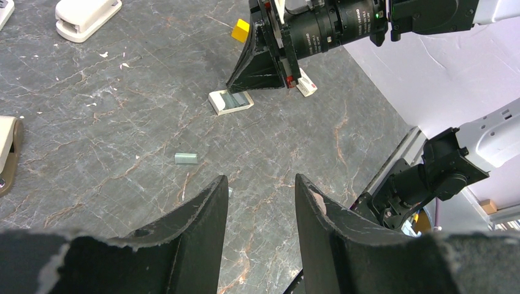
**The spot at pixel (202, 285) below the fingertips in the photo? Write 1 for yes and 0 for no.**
1

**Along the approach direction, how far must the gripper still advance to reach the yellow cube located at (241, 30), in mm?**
373 millimeters

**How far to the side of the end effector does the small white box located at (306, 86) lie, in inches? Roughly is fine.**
3 inches right

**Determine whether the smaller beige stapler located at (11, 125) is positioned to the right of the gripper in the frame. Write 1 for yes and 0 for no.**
0

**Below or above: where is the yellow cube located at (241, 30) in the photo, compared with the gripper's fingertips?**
above

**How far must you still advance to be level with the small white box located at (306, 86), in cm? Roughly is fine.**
32 centimeters

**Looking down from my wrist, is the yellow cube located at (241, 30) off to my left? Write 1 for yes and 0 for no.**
1

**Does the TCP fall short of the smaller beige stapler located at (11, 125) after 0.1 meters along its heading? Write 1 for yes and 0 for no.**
0

